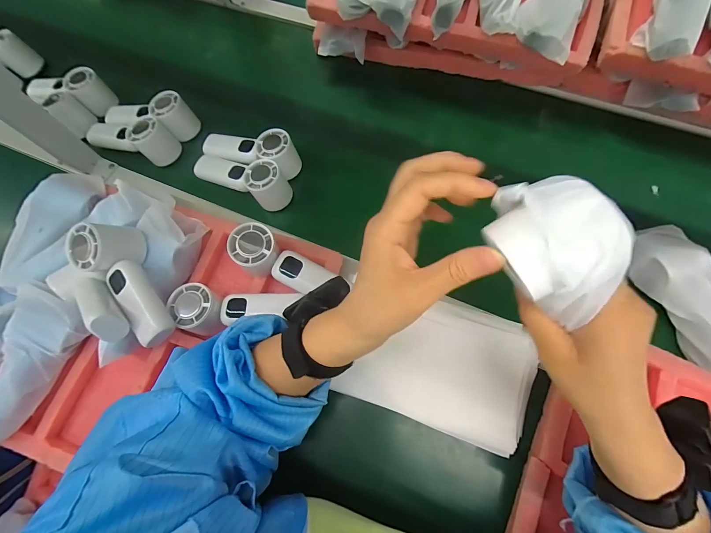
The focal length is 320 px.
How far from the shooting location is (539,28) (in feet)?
1.40

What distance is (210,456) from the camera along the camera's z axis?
0.23 meters

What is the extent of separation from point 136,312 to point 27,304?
144 millimetres

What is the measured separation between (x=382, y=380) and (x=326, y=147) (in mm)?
401

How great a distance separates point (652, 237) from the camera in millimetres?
405

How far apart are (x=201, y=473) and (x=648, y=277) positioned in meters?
0.52

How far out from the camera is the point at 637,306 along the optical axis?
0.20m

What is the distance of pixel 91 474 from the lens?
182 mm

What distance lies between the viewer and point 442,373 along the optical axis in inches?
14.83

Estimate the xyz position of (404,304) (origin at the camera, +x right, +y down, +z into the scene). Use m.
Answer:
(0.030, 0.024, 0.198)

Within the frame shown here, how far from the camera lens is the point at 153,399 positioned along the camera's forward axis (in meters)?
0.28

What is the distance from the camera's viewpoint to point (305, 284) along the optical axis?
38.4 cm

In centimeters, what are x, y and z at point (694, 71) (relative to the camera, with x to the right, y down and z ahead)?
(44.6, -25.7, 42.0)

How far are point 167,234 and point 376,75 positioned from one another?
44.3cm

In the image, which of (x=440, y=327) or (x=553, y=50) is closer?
(x=440, y=327)

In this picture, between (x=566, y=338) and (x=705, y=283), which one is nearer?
(x=566, y=338)

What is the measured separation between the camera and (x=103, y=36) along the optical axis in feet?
2.02

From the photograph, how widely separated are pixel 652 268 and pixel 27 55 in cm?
107.3

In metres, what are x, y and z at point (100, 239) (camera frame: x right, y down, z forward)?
(-0.276, -0.029, 0.346)

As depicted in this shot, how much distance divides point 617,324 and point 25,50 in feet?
3.18

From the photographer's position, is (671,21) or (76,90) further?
(76,90)

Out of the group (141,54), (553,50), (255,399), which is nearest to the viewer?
(255,399)

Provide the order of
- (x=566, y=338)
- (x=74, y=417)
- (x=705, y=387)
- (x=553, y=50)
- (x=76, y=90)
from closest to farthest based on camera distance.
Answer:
1. (x=566, y=338)
2. (x=705, y=387)
3. (x=74, y=417)
4. (x=553, y=50)
5. (x=76, y=90)
